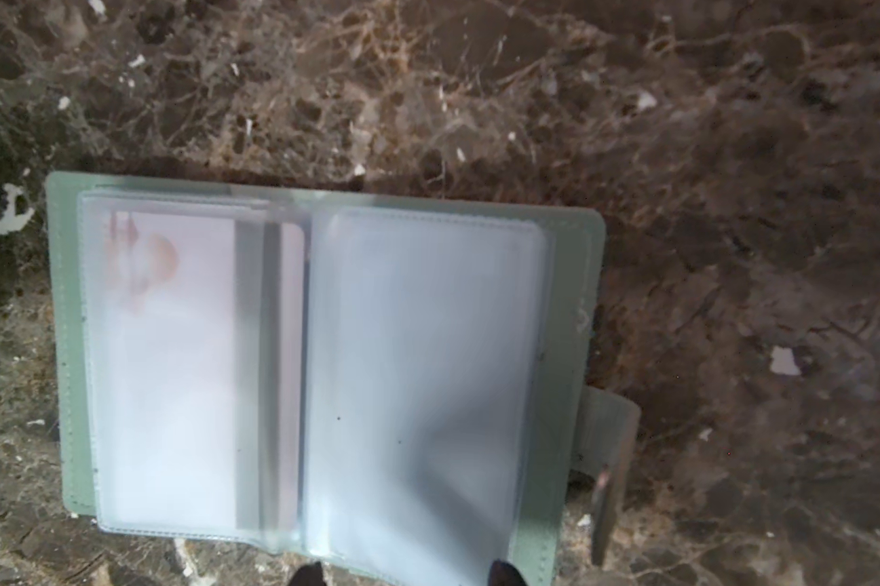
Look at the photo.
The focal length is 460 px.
Operator: Depth reading at the pale pink card?
Robot: Depth: 13.3 centimeters.
Operator: What's the distance from my viewpoint to the card holder?
Robot: 12.7 centimeters or so.
